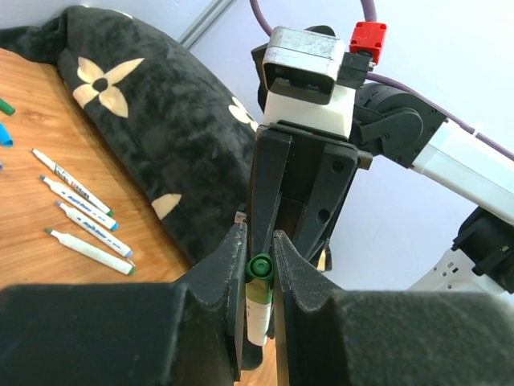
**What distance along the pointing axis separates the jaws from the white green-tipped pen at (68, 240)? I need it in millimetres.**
Approximately 101 millimetres.

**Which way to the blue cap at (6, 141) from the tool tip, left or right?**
Pretty sure it's left.

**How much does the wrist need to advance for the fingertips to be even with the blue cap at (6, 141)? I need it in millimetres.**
205 millimetres.

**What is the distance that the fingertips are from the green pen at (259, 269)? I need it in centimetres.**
Around 2.3 centimetres to the green pen at (259, 269).

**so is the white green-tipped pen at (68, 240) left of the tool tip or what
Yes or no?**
yes

